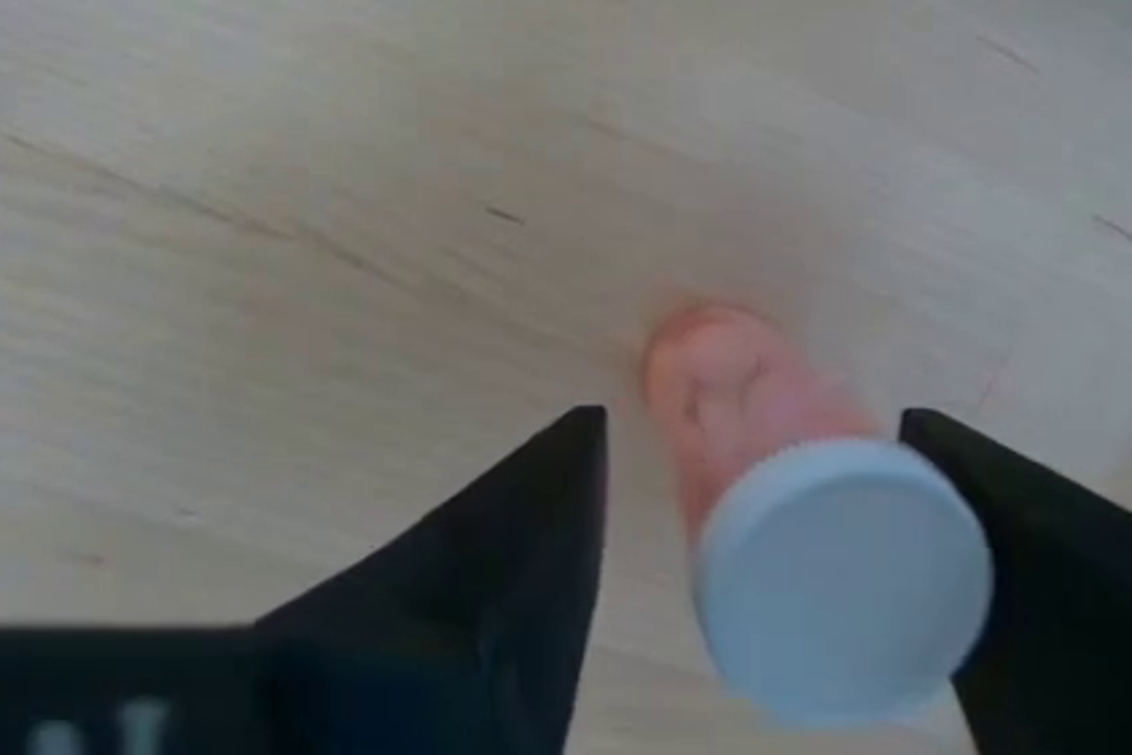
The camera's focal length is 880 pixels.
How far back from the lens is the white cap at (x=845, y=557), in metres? 0.074 m
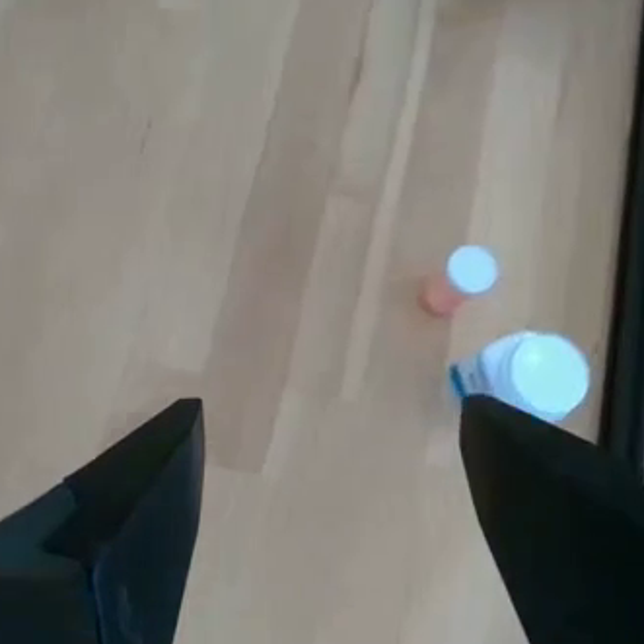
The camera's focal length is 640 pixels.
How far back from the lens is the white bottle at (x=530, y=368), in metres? 0.304 m
